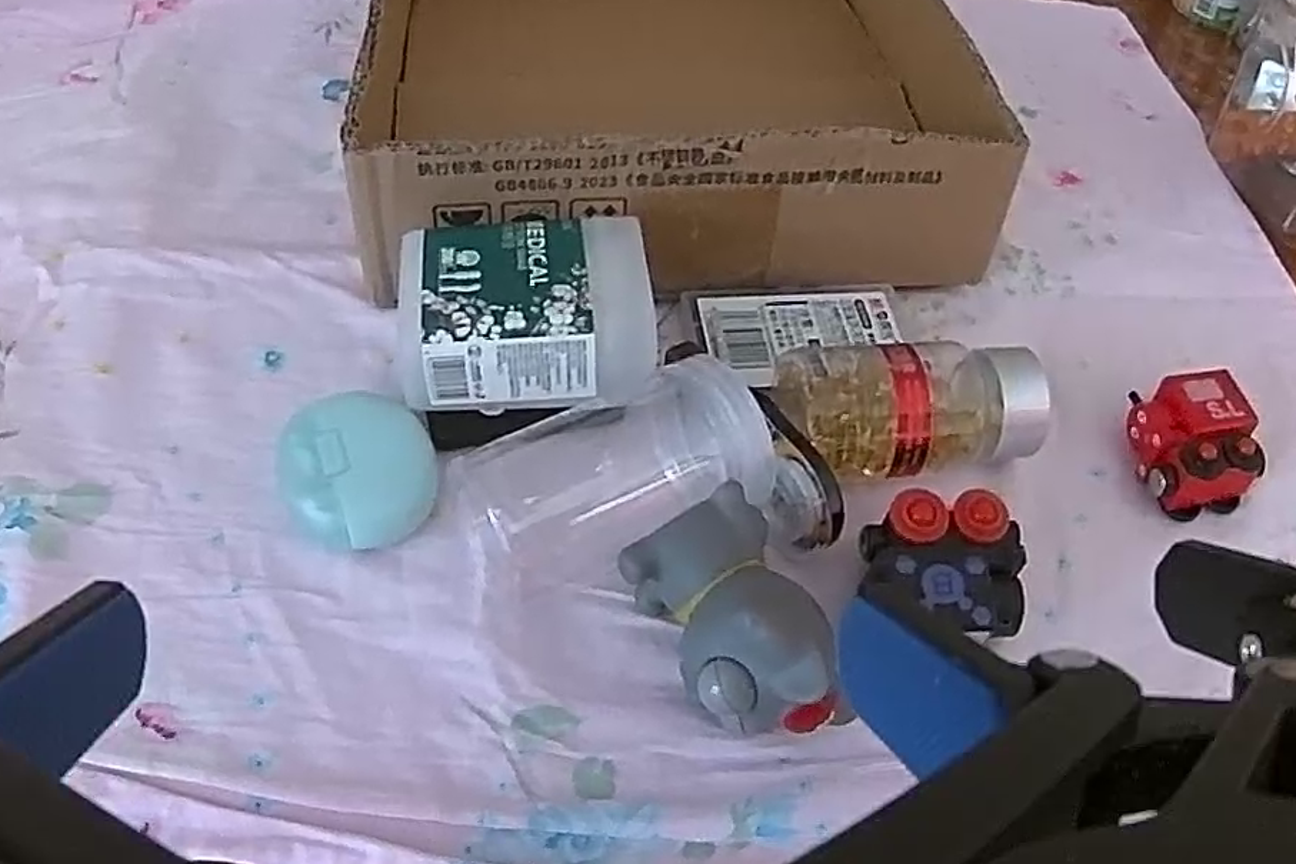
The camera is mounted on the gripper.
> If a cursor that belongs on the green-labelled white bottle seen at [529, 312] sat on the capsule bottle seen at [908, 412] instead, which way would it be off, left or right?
right
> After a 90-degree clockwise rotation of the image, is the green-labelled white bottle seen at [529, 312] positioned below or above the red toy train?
above
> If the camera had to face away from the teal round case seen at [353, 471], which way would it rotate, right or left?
right
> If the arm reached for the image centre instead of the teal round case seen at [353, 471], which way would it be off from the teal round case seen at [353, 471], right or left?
right
